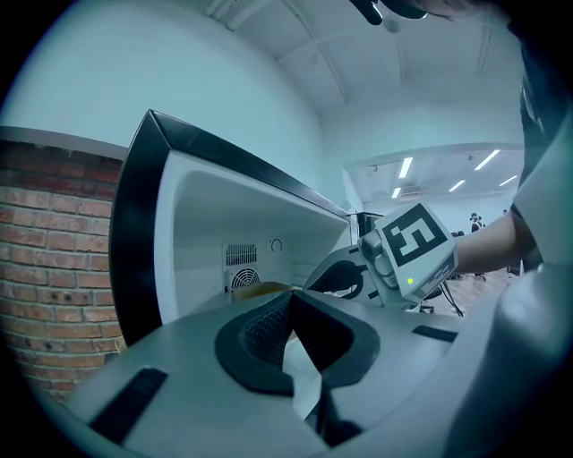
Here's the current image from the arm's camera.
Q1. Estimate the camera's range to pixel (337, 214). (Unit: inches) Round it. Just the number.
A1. 11

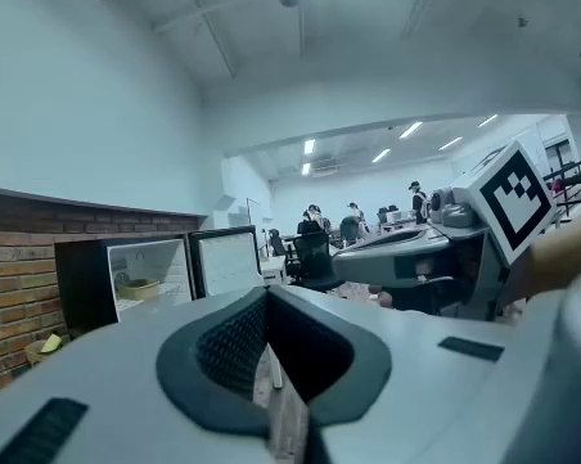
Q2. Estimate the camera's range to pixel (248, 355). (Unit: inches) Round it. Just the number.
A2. 3

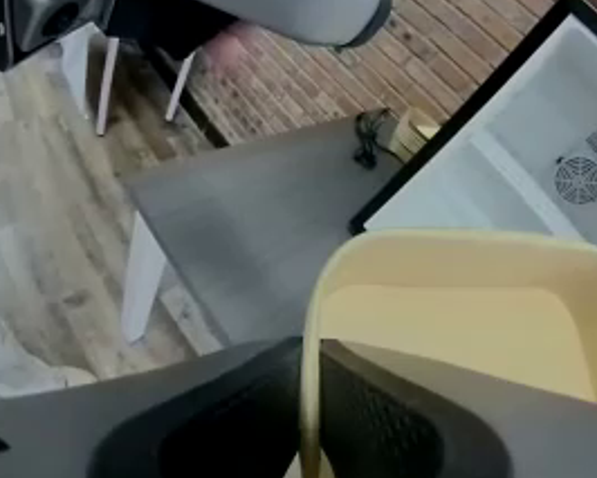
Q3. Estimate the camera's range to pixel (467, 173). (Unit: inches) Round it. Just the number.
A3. 18

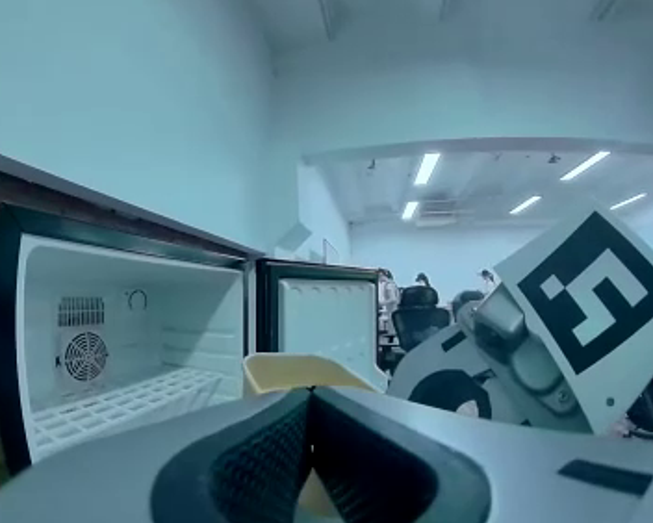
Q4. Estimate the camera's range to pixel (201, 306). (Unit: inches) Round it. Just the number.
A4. 21

